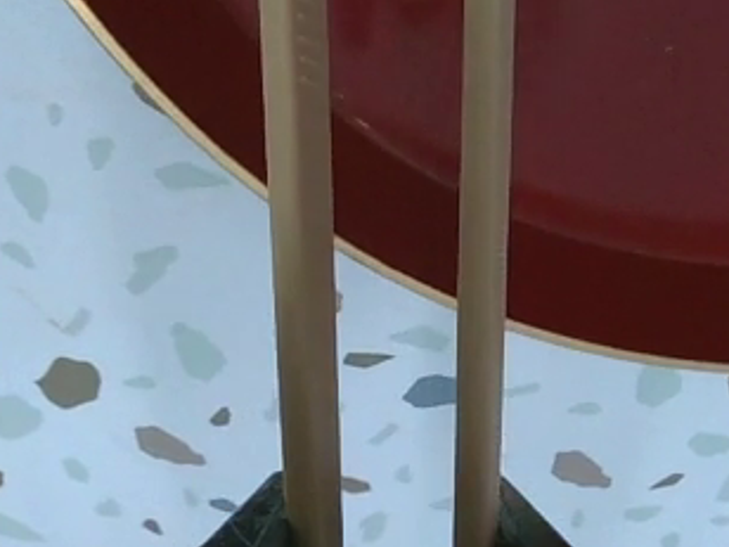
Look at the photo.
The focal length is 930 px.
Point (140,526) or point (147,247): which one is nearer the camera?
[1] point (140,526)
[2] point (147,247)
2
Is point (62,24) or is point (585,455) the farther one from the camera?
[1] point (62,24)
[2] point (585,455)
2
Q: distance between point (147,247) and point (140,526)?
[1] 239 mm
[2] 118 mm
2
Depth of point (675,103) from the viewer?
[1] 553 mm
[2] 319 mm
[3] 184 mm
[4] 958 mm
3
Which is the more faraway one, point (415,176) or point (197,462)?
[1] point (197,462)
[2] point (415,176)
1
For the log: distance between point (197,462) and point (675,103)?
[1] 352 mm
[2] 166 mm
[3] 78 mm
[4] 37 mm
2
